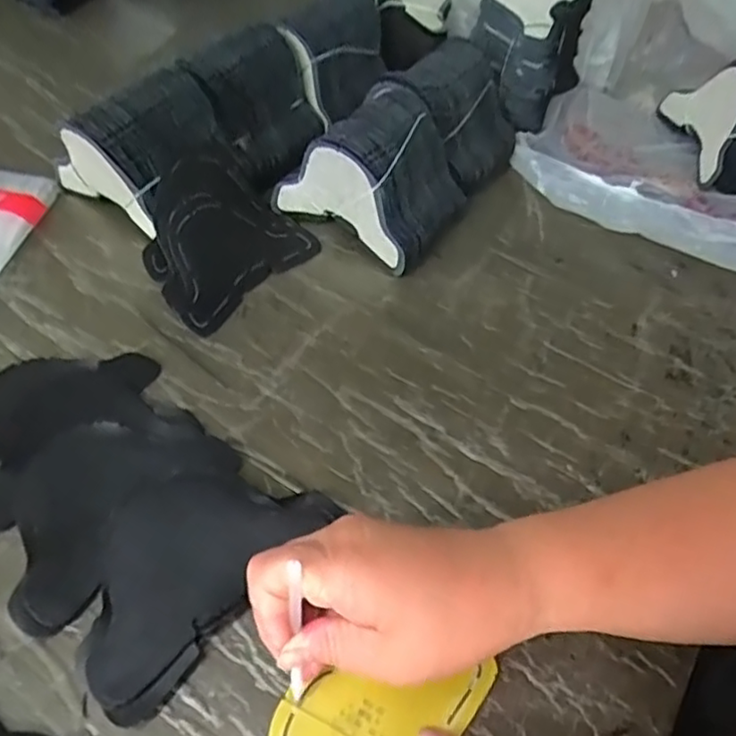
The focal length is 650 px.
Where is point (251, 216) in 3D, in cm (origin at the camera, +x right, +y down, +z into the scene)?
(-9.5, -12.3, 53.3)

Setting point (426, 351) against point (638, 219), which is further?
point (638, 219)

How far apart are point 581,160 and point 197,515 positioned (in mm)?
487

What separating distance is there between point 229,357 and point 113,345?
8.0cm

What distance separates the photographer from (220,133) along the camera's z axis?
21.21 inches

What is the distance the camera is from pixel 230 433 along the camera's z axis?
0.425m

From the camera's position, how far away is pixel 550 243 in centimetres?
57.1

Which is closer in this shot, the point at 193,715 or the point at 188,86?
the point at 193,715

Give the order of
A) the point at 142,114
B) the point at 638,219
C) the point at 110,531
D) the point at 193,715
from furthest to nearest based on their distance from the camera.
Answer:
the point at 638,219, the point at 142,114, the point at 110,531, the point at 193,715

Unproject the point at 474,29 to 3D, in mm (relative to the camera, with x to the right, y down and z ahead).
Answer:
(102, -325, 628)

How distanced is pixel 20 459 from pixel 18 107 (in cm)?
40.4

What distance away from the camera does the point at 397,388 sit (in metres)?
0.457

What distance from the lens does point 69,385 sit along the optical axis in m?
0.429

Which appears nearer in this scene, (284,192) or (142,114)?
(142,114)

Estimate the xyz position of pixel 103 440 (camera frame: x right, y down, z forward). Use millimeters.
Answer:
(-162, 45, 400)

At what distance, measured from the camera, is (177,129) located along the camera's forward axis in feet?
1.651

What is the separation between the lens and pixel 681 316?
52.4 cm

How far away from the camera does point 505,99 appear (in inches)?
24.07

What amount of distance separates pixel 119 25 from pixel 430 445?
26.17 inches

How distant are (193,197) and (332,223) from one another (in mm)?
114

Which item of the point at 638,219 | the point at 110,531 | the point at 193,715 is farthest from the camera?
the point at 638,219

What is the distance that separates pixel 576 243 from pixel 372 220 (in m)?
0.192

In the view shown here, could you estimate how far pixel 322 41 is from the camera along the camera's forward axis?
23.20 inches
